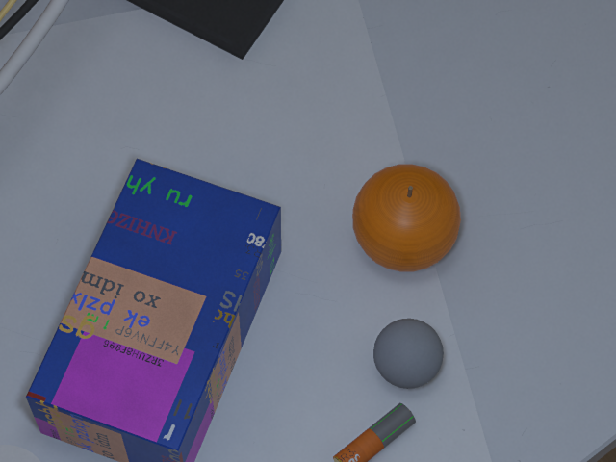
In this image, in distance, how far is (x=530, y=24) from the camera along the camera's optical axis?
109.6cm

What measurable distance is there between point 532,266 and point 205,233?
202mm

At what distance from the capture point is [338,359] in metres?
1.00

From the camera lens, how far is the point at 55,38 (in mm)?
1087

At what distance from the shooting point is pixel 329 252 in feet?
3.37

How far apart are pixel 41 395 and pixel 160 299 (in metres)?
0.08

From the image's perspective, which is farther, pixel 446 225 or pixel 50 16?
pixel 446 225

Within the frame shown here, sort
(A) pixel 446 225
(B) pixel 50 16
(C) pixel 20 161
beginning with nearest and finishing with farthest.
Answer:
(B) pixel 50 16 < (A) pixel 446 225 < (C) pixel 20 161

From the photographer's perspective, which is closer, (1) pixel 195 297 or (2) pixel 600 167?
(1) pixel 195 297

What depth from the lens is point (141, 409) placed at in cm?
91.7

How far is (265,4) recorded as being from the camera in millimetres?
1082

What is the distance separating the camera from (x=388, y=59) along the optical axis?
1.08m

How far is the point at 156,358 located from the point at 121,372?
0.02m

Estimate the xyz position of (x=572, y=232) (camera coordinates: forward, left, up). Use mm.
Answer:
(1034, -159, -1)

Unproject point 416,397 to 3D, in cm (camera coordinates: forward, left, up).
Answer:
(98.7, -6.2, -9.6)

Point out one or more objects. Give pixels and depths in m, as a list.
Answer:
- ball (408,353): 0.958 m
- box (157,319): 0.939 m

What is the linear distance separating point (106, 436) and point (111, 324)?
2.38 inches

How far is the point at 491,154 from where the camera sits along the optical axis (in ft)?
3.46
